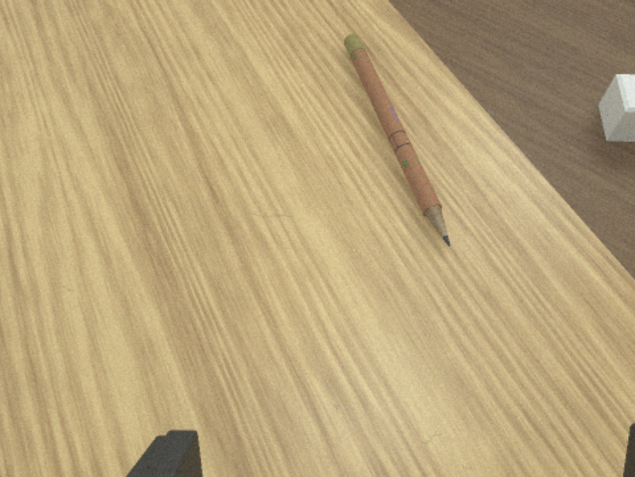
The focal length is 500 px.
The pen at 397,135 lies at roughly 23.3 centimeters from the camera.
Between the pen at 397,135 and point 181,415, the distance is 15.0 centimeters.
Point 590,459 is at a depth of 17.0 centimeters.
